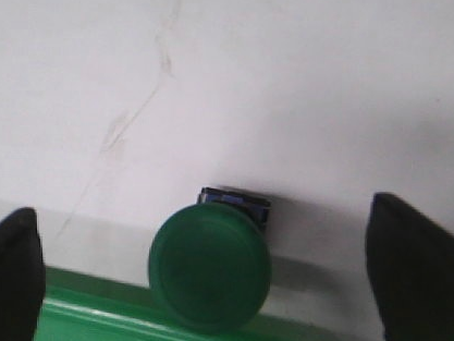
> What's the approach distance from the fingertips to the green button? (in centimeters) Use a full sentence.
Depth-wise, along the approach, the green button lies in front of the fingers by 3.9 centimeters.
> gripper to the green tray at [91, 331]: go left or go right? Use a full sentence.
Relative to the end effector, the green tray falls on the left.
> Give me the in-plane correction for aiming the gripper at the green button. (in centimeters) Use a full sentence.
The horizontal and vertical correction to target the green button is 0.0 centimeters to the left and 3.3 centimeters down.
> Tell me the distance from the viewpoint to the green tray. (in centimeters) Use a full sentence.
In camera coordinates, the green tray has a depth of 23.8 centimeters.
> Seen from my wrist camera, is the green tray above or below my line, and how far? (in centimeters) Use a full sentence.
The up/down move of the end effector in its own frame that lines it up with the green tray is 11.1 centimeters down.
